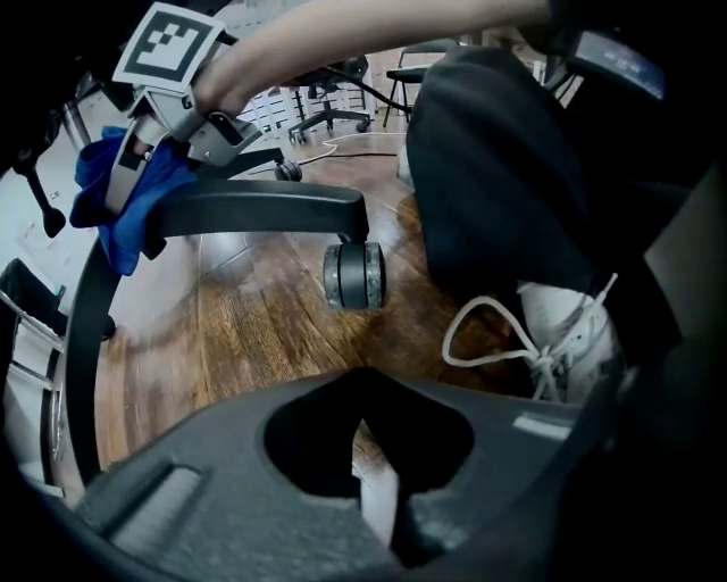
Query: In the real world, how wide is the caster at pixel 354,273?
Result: 0.05 meters
